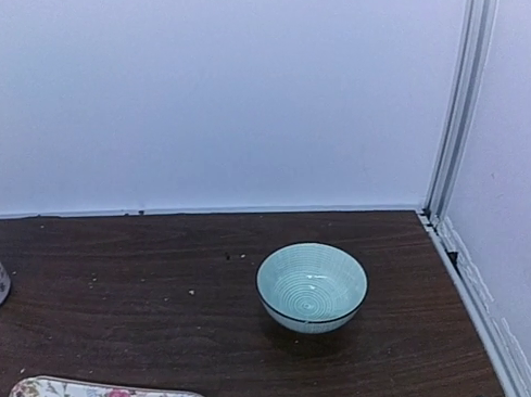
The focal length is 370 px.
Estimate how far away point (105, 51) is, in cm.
41.5
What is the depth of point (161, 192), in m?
0.552
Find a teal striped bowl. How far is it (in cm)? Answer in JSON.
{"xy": [311, 283], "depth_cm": 40.4}
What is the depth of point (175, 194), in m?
0.558
